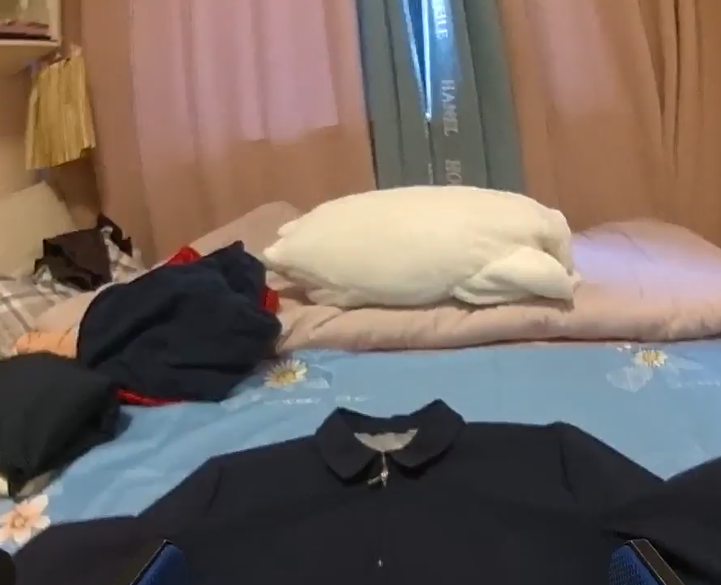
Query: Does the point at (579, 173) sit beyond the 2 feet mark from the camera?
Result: Yes.
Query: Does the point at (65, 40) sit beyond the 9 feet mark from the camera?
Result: No.
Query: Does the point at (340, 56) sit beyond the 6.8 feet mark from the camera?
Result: No.
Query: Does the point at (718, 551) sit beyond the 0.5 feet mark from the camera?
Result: Yes.
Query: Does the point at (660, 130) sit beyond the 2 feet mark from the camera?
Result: Yes.
